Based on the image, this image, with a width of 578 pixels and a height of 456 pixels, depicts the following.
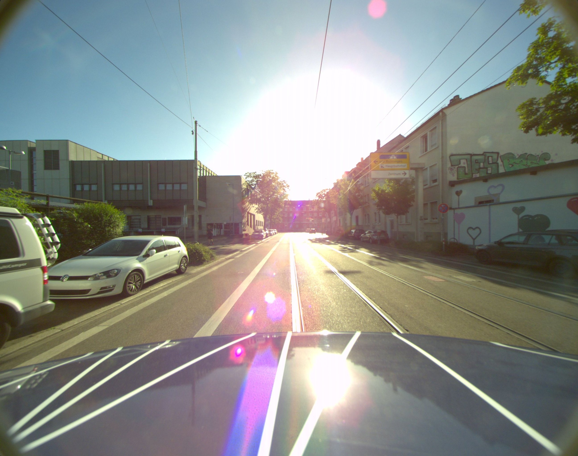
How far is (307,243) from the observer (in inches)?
863

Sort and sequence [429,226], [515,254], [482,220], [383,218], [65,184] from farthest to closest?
1. [65,184]
2. [383,218]
3. [429,226]
4. [482,220]
5. [515,254]

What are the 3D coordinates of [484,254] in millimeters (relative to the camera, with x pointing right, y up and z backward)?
(8615, -1065, -8982)

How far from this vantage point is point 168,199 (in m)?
35.0

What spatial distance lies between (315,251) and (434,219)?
445 inches

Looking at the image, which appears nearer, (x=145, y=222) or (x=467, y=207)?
(x=467, y=207)

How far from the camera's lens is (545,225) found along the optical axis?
31.7 ft

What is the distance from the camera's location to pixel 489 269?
851 centimetres

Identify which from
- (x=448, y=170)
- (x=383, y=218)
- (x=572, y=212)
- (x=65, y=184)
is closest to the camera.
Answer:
(x=572, y=212)

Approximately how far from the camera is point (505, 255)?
7.91 m

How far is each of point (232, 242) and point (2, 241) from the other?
817 inches

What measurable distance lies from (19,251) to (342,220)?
47.2 meters

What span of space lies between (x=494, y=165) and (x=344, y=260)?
15.2 m

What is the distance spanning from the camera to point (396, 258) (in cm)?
1093

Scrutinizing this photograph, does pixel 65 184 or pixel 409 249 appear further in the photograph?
pixel 65 184

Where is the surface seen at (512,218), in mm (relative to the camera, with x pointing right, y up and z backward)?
(12130, 646, -11066)

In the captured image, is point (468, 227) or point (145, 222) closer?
point (468, 227)

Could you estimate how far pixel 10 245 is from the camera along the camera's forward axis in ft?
9.42

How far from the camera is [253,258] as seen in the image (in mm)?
11881

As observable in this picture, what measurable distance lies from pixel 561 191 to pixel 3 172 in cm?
3716

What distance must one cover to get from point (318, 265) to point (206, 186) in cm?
3585

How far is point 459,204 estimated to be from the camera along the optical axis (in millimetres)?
14996

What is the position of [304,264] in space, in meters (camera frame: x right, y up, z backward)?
(0.65, -1.56, -9.19)
